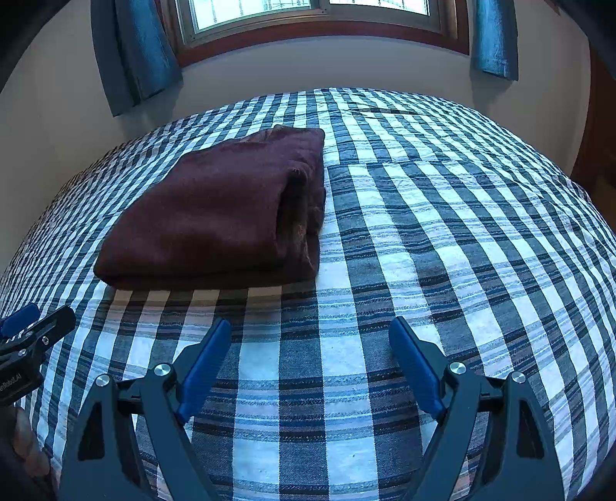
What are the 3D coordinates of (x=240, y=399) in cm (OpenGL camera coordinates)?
(-4.0, -8.1, -11.3)

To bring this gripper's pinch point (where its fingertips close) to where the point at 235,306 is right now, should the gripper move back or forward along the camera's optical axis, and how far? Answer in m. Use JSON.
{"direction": "forward", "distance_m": 0.028}

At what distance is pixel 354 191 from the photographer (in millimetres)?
227

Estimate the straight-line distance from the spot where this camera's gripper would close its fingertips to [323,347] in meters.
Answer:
0.02

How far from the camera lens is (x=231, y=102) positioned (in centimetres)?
68.0

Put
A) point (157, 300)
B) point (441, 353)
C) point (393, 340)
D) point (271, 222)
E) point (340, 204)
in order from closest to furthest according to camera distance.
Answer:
point (441, 353)
point (393, 340)
point (271, 222)
point (157, 300)
point (340, 204)

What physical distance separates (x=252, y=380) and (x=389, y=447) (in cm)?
8.6

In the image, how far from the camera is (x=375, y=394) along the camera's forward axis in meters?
0.11

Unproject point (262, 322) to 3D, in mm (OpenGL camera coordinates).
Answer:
(-31, -42, -147)

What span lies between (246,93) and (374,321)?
0.86 m

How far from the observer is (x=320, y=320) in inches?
5.62

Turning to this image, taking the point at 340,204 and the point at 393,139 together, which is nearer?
the point at 340,204

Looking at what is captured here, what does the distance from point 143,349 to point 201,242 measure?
0.10 m

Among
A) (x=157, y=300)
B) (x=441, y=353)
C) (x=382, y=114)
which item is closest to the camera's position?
(x=441, y=353)

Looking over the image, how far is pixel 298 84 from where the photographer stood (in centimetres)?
66.0

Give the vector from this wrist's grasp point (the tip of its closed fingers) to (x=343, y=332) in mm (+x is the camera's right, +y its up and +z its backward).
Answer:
(18, -8, -6)

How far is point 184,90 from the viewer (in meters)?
0.61

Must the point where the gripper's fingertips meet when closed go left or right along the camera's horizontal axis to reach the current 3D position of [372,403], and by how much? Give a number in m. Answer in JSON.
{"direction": "right", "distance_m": 0.032}

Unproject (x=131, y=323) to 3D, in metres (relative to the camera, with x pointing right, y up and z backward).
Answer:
(-0.156, -0.057, -0.156)

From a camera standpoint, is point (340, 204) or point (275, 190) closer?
point (275, 190)

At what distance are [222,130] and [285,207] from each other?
37.6 centimetres

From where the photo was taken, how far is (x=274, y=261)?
0.482ft

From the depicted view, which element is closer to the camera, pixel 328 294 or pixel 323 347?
pixel 323 347

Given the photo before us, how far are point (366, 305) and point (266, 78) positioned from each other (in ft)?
2.74

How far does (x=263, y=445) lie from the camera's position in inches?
3.71

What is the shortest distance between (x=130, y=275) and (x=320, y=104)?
0.49 metres

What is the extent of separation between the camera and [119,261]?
15.7cm
